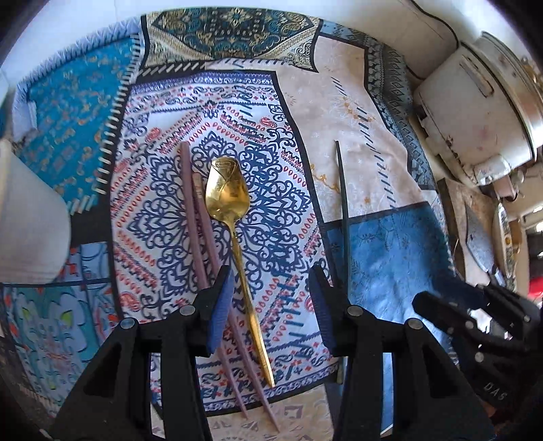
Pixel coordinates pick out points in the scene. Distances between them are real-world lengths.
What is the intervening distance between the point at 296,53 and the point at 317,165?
0.203m

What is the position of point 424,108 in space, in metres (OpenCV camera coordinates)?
(0.272, -0.197, 0.259)

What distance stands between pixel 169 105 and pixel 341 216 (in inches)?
7.75

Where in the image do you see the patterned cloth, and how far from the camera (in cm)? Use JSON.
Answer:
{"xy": [391, 245], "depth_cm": 19.2}

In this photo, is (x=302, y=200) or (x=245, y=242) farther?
(x=302, y=200)

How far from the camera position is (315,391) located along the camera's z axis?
5.17 inches

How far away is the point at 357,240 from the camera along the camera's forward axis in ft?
0.595

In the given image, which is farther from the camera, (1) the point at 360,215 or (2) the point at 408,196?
(2) the point at 408,196

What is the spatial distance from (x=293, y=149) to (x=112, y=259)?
180 mm

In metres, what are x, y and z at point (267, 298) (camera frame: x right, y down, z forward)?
(-0.003, 0.059, 0.146)

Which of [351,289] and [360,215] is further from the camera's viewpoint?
[360,215]

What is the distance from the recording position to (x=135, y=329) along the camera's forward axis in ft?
0.196

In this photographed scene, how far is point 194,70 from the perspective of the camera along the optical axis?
186 mm

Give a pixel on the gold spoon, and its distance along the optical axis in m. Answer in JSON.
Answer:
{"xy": [226, 193], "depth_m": 0.141}

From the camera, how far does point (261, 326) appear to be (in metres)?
0.138

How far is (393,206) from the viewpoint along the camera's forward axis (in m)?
0.209

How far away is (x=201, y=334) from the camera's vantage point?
67mm

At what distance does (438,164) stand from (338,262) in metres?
0.298

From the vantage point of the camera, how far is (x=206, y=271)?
0.457 ft
